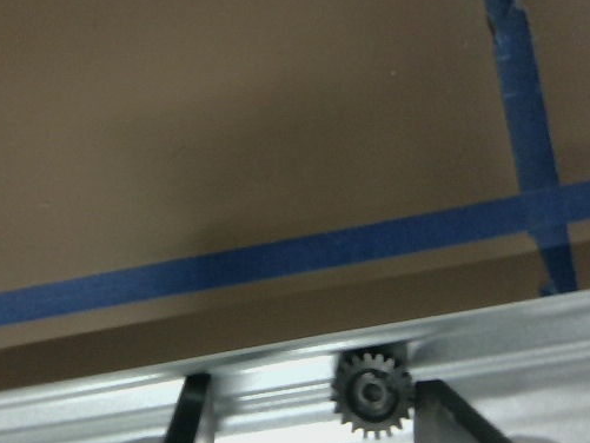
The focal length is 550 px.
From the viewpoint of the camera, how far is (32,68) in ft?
0.516

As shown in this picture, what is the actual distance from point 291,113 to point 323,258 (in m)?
0.041

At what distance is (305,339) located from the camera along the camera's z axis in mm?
151

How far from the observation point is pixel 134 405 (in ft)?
0.523

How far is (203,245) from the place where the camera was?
15.7 centimetres

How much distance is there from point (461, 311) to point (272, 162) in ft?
0.215

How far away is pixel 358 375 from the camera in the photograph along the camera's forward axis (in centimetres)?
14.7

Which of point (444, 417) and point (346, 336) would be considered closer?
point (444, 417)

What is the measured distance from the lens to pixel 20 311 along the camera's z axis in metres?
0.163

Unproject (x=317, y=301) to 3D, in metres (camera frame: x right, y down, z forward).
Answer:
(0.006, 0.022, 0.155)

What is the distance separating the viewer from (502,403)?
15.0 cm

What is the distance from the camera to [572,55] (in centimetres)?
14.4

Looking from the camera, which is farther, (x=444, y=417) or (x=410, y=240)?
(x=410, y=240)

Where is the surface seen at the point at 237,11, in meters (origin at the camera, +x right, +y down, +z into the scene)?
(-0.016, -0.059, 0.151)

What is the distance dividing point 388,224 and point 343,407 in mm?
50

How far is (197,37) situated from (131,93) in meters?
0.025

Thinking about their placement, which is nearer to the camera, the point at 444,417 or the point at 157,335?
the point at 444,417

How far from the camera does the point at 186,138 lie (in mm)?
155

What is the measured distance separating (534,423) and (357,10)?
12.1cm

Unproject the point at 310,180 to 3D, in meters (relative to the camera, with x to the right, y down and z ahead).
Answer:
(0.004, -0.011, 0.152)

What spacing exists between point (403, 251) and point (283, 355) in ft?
0.142
